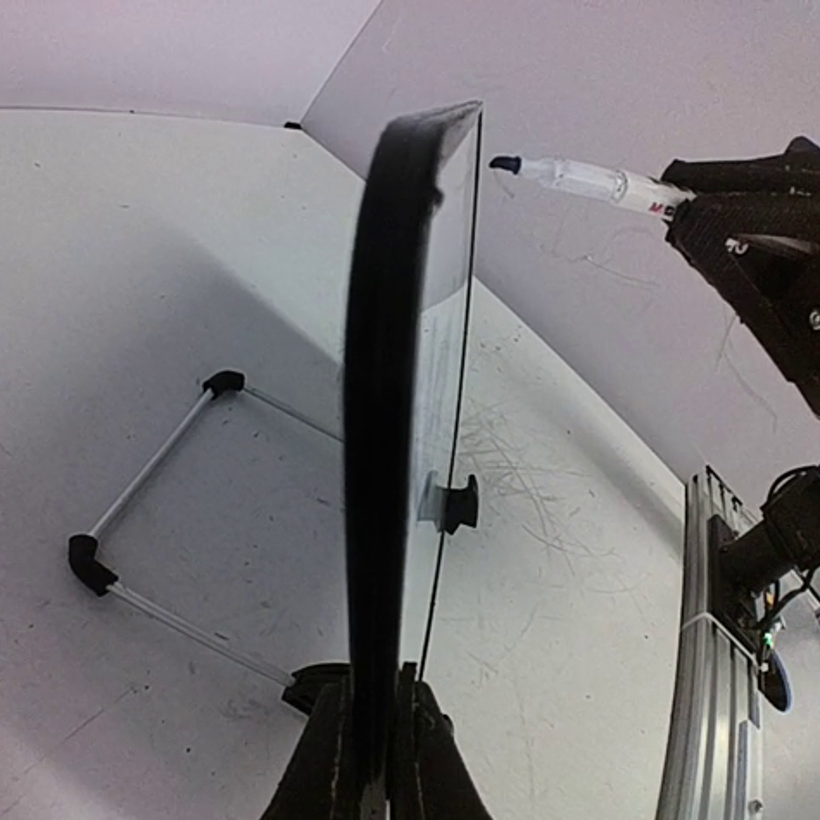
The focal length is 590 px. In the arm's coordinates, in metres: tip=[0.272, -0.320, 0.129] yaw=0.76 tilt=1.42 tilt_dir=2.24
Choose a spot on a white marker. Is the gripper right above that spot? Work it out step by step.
White marker: at (630, 190)
Going straight down, the gripper lands at: (176, 816)
Error right in the image ≈ 0.022 m
Error up in the image ≈ 0.100 m
Image right, in the arm's axes = (cos(yaw), sin(yaw)) = (cos(0.76), sin(0.76)) = (0.725, 0.689)
Image up, in the arm's axes = (-sin(yaw), cos(yaw)) = (-0.689, 0.725)
Move = error right × image right + error up × image up = 0.022 × (0.725, 0.689) + 0.100 × (-0.689, 0.725) = (-0.053, 0.088) m
Goal = tip + move = (0.272, -0.320) + (-0.053, 0.088) = (0.219, -0.232) m
Length of the move = √((-0.053)² + 0.088²) = 0.103 m
Lined up (within 0.02 m)? 0.103 ≥ 0.02, so no
